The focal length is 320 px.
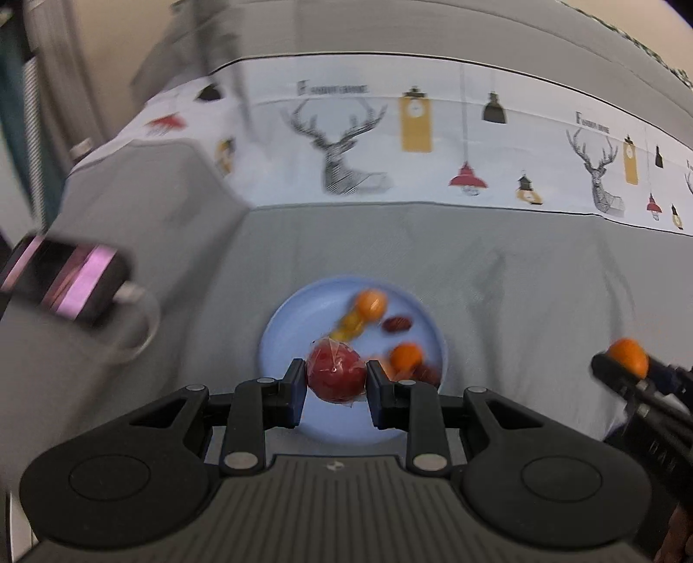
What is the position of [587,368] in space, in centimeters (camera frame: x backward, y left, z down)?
(-33.1, -34.0, 10.8)

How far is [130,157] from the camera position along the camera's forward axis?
1.115ft

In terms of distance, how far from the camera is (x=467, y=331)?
0.376m

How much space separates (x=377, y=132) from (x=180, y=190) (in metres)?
0.376

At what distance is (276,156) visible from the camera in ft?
1.850

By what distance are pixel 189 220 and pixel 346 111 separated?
36.5 centimetres

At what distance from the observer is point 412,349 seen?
1.102ft

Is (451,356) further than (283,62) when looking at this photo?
No

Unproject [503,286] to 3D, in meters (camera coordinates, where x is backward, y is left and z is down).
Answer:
(-0.422, -0.239, -0.003)

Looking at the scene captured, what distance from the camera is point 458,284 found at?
42.8 cm

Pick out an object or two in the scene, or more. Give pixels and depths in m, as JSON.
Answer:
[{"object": "blue plate", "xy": [277, 320], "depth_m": 0.360}]

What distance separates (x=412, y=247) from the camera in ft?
1.551

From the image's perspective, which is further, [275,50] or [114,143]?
[275,50]

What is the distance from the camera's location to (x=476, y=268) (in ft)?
1.459

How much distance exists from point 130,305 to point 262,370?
0.148m

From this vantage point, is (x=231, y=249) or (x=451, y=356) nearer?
(x=451, y=356)

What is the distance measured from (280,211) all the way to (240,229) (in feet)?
0.255

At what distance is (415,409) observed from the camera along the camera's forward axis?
85mm
